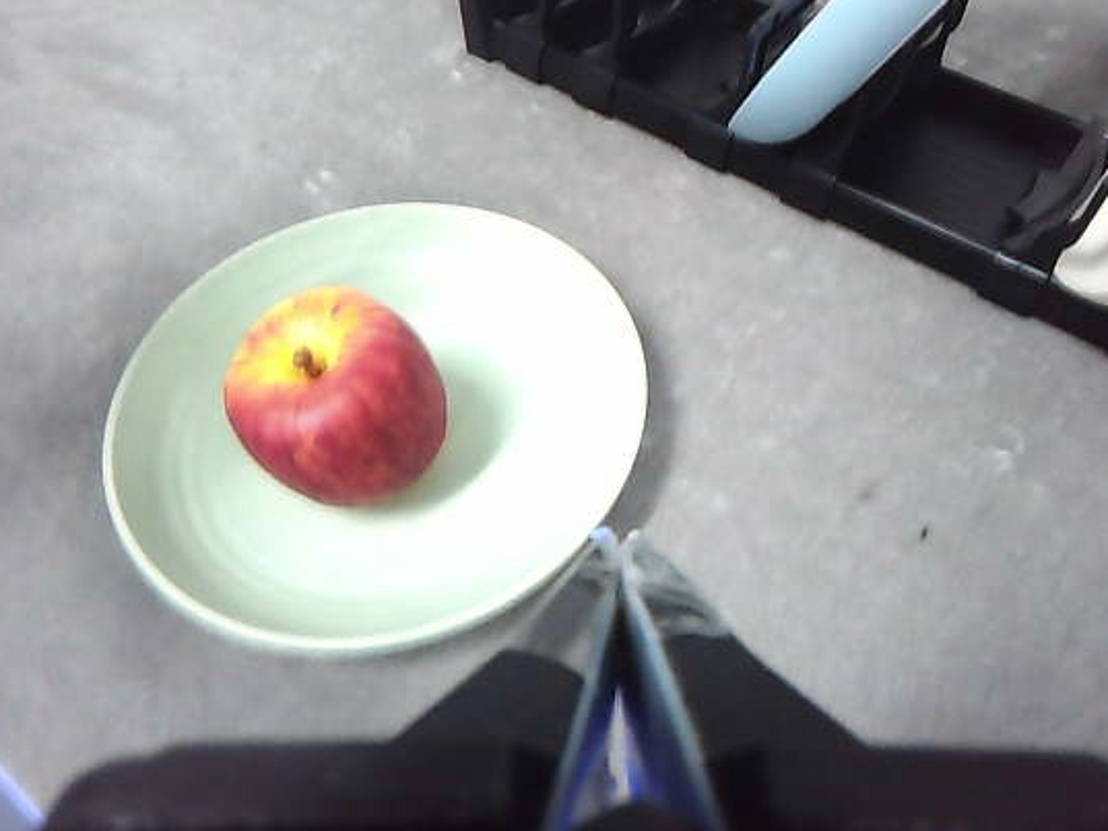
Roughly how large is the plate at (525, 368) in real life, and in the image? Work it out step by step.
Physical size: about 19.7 cm
Edge pixels: (108, 496), (644, 362)
Size in pixels = sqrt((644 - 108)^2 + (496 - 362)^2) = 552 px
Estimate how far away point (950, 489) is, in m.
0.353
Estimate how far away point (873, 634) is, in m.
0.321
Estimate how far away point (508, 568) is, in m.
0.326
